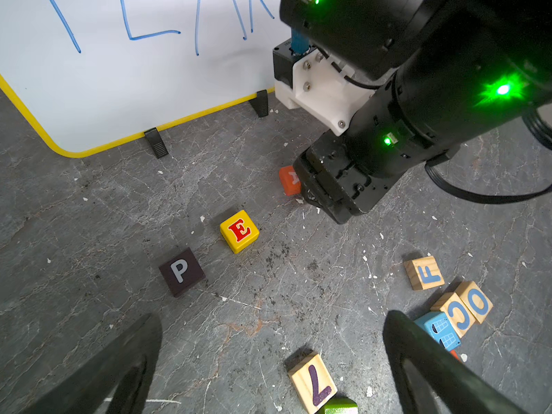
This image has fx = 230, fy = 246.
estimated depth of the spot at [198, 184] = 255 millimetres.
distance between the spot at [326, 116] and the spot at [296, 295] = 160 millimetres.
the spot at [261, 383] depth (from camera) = 202 millimetres.
